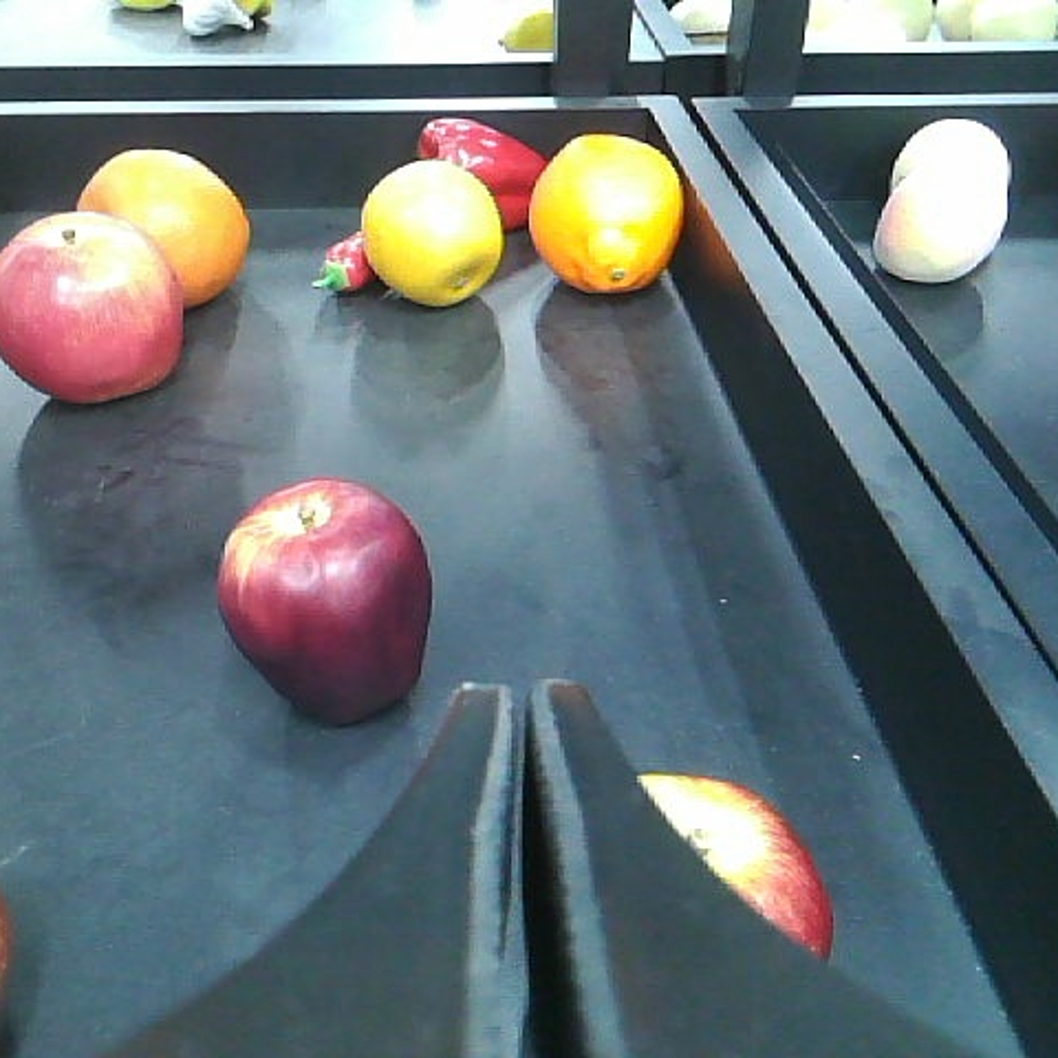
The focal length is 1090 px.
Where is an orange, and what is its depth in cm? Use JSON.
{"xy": [157, 188], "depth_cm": 61.3}
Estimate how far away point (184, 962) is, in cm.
33.2
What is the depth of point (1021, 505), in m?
0.413
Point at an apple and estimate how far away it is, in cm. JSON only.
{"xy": [84, 298], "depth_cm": 52.6}
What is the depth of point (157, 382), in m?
0.585
